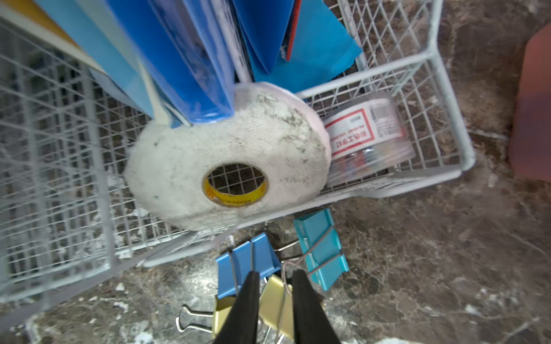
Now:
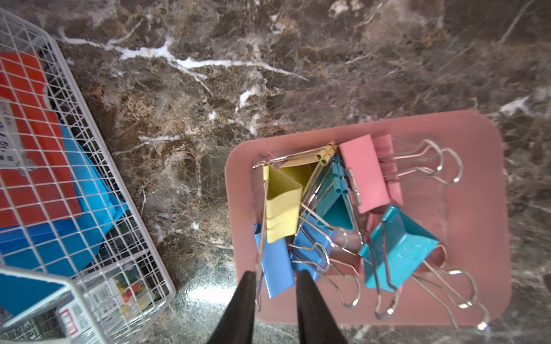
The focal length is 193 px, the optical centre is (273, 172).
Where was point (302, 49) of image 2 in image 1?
out of view
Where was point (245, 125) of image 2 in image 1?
[525, 1]
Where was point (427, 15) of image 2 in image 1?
out of view
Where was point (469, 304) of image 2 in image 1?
out of view
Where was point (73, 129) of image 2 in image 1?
out of view
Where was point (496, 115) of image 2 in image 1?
out of view
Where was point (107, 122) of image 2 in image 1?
out of view
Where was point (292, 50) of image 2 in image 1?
out of view
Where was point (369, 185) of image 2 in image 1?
out of view
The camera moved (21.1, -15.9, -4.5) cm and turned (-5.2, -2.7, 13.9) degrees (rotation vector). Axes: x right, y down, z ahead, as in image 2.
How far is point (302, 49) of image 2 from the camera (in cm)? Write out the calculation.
In image 1: out of view, so can't triangulate
Estimated depth: about 17.5 cm
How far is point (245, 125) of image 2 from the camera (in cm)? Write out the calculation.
In image 1: (525, 1)
Lens distortion: small, but non-square pixels can throw off triangulation
Estimated depth: about 18.7 cm
